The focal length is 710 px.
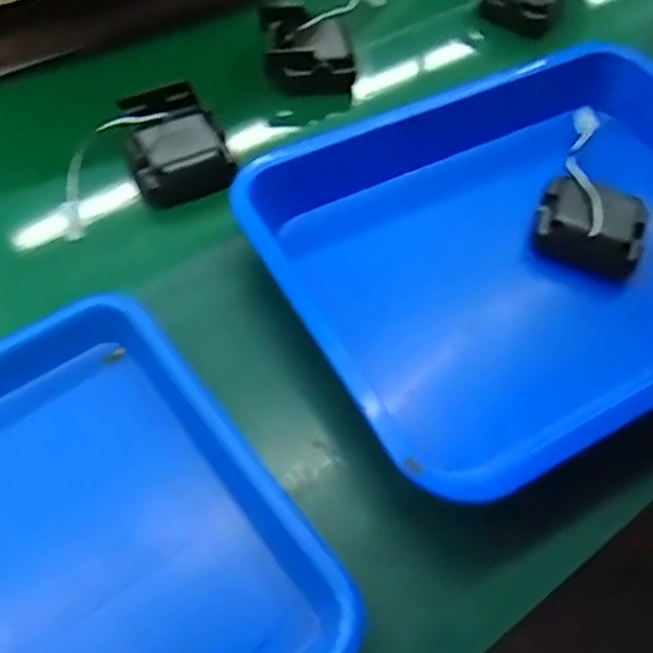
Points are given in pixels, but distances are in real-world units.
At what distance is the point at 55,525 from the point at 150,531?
0.053m

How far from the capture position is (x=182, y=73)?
29.57 inches

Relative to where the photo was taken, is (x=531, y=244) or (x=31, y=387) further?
(x=531, y=244)

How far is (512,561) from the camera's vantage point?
1.334 ft

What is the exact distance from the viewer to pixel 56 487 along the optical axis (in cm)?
40.2

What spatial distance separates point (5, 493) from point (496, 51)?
596mm

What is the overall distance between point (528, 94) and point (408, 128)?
118 mm

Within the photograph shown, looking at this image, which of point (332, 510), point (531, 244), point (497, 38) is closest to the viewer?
point (332, 510)

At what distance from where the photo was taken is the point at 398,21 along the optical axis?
1.038 meters

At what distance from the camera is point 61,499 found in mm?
399

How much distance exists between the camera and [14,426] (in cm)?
41.3

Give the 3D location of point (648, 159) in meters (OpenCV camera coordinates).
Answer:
(0.261, -0.136, 0.573)

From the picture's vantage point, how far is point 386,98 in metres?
0.601

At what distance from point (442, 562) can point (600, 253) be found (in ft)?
0.753

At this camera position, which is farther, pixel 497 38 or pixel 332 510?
pixel 497 38

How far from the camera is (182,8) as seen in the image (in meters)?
0.699

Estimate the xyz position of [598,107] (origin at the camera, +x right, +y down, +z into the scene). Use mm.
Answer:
(224, -181, 580)

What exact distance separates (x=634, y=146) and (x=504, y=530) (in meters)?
0.343

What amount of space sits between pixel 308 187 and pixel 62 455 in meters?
0.397

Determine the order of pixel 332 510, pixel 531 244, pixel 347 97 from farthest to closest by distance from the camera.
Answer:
pixel 347 97 > pixel 531 244 > pixel 332 510

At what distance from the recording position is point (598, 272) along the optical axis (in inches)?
19.27

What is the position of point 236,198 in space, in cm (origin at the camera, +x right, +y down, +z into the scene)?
(-5.8, -8.2, 45.2)

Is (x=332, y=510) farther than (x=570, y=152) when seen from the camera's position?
No
